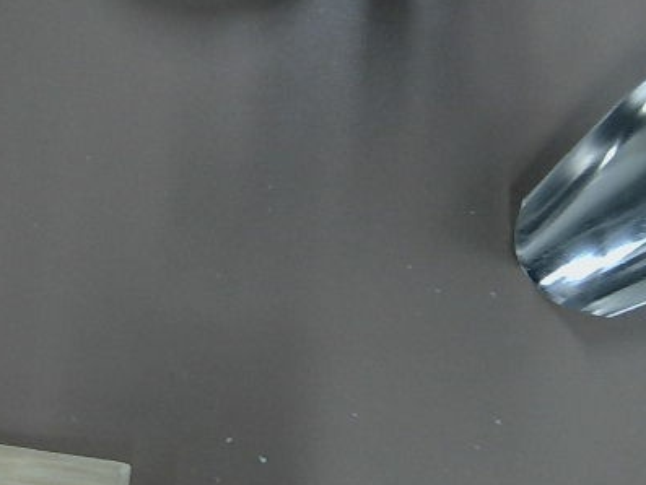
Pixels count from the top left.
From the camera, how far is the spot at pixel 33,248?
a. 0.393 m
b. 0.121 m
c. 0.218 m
a.
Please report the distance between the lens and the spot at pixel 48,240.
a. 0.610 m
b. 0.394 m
b.
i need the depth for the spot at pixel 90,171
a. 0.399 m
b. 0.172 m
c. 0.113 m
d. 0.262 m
a.
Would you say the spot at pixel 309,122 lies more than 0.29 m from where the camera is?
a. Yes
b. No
a.
